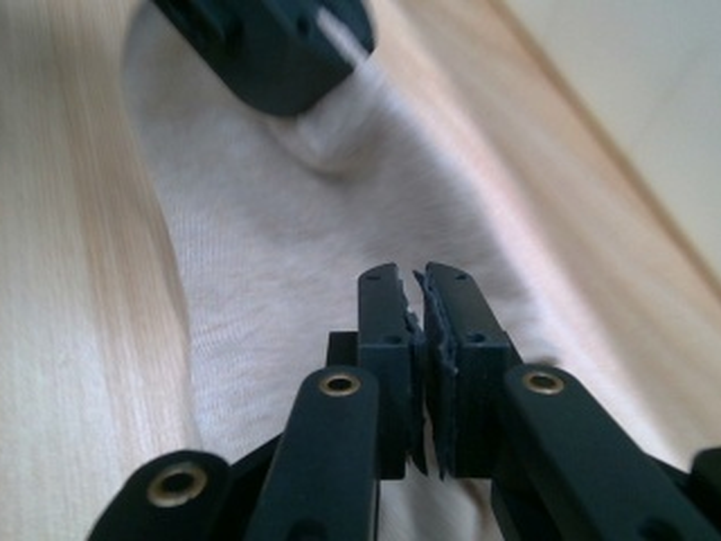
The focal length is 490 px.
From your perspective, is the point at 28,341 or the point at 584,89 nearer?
the point at 28,341

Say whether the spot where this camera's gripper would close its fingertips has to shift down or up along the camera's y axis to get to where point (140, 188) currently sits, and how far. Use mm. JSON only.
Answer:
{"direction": "up", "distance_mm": 32}

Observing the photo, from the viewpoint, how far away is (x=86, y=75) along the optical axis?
0.579ft

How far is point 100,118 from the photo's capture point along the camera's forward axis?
0.167 metres

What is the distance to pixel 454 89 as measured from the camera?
182 mm

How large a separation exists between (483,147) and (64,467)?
15.1 centimetres

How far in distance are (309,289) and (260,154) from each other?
1.32 inches

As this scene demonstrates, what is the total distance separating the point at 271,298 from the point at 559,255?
0.296 ft

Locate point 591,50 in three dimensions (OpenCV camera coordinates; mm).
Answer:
(78, -74, 162)

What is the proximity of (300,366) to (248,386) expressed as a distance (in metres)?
0.011

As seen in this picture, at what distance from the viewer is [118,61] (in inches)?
7.11

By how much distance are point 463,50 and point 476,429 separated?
168 millimetres

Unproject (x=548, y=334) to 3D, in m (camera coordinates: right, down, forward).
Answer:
(0.052, 0.018, 0.134)

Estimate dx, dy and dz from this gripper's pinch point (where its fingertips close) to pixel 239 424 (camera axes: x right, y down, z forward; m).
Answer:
(-0.036, 0.025, -0.012)

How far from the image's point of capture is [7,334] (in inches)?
5.04

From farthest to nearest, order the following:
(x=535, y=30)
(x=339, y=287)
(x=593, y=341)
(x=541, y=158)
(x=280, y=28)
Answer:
(x=535, y=30)
(x=541, y=158)
(x=593, y=341)
(x=339, y=287)
(x=280, y=28)

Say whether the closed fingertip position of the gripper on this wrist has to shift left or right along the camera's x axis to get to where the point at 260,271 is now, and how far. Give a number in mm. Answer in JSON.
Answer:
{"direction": "left", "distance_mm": 34}

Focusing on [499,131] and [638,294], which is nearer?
[638,294]

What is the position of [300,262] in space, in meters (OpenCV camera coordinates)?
(-0.013, -0.002, 0.112)

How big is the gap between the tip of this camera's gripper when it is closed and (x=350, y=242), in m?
0.019

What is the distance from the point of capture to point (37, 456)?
114 mm

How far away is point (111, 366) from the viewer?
0.125m

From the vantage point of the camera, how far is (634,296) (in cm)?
14.2

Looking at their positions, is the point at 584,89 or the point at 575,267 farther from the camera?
the point at 584,89

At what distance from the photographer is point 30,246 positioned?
5.55 inches

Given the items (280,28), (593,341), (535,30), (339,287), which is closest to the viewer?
(280,28)
